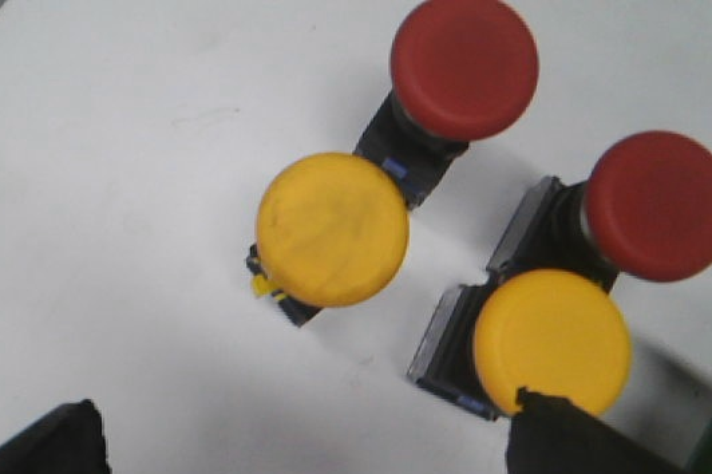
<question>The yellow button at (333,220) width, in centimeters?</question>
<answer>Roughly 3.7 cm.</answer>
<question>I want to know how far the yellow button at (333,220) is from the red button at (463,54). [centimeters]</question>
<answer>Close to 5.5 cm.</answer>
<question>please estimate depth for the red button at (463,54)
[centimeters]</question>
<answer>Somewhere near 16.8 cm.</answer>
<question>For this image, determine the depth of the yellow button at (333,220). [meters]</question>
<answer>The yellow button at (333,220) sits about 0.161 m away.</answer>
